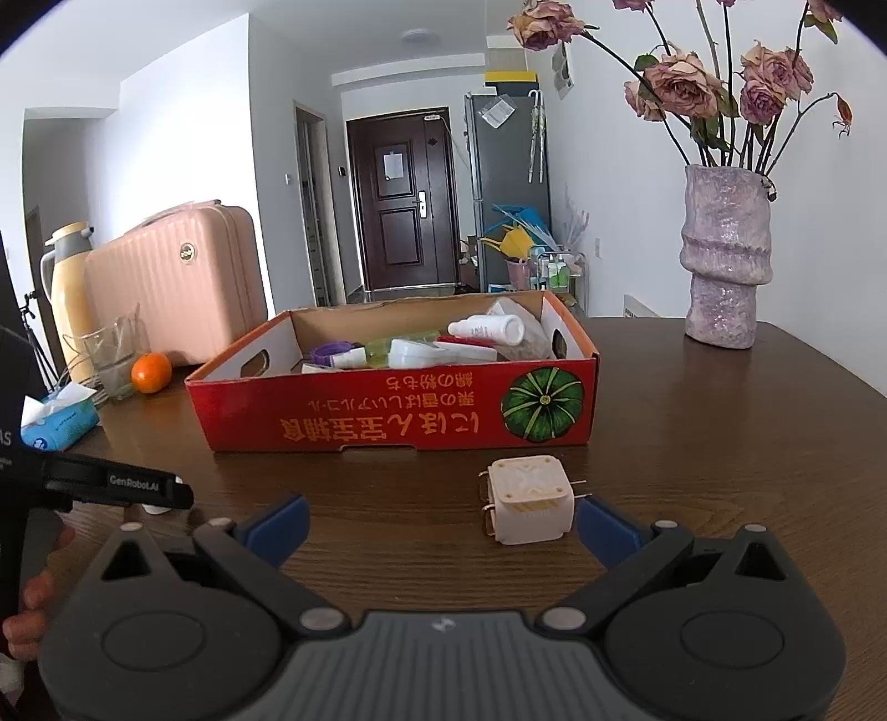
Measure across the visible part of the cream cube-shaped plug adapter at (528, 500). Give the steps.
Real size ≈ 5.0 cm
Opposite edges: (523, 456), (534, 543)
Size in the image = √((534 - 523)² + (543 - 456)²) = 88 px
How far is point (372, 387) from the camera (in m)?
0.285
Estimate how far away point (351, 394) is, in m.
0.289
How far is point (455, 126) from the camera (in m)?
3.878
